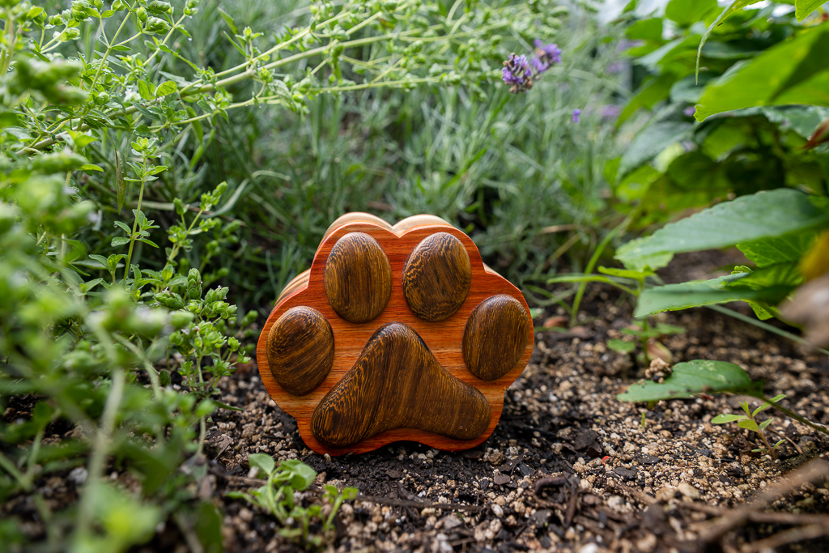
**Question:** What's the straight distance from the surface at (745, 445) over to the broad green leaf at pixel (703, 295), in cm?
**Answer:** 12.1 cm

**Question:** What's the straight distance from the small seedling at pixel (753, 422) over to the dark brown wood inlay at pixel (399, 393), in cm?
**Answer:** 16.4 cm

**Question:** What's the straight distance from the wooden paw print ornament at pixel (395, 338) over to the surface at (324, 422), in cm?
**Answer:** 5.2 cm

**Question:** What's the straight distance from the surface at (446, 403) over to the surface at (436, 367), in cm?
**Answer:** 1.8 cm

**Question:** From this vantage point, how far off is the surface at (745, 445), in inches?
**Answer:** 10.9 in

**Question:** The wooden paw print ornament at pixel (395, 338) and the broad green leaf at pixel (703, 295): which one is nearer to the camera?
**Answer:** the broad green leaf

